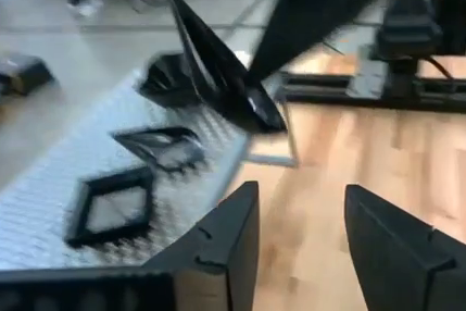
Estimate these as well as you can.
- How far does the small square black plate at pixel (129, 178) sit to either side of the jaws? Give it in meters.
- 0.135 meters to the left.
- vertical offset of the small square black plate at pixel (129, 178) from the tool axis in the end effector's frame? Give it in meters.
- Move the gripper 0.082 meters down.
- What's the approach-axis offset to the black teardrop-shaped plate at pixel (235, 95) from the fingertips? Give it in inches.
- 3.4 inches from the fingertips.
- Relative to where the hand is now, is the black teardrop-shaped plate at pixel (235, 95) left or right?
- Left, judging by the image.
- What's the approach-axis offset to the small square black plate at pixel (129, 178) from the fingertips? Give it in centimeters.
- 17.5 centimeters forward.
